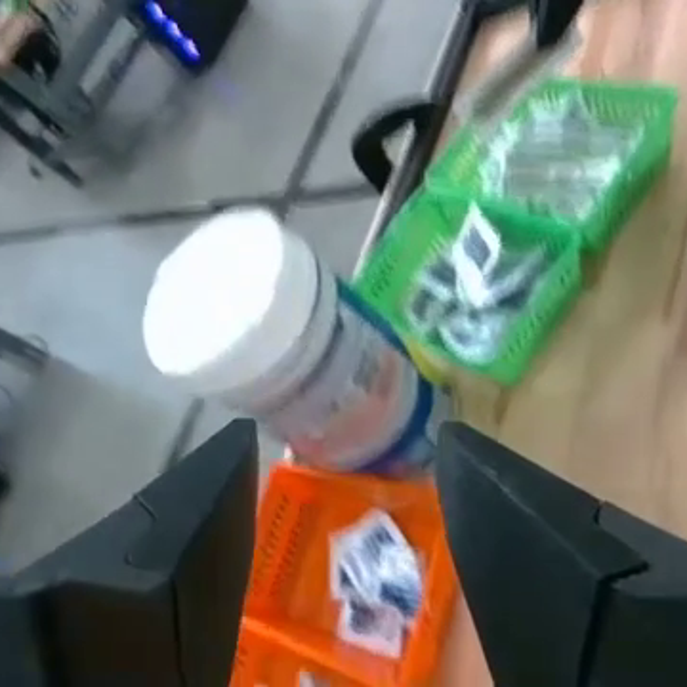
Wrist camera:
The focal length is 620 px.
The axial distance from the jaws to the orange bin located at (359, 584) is 24.6 cm.
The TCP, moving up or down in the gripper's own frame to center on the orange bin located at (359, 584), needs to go 24.0 cm down.
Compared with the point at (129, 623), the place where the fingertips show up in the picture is higher.
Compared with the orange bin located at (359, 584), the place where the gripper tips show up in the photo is higher.
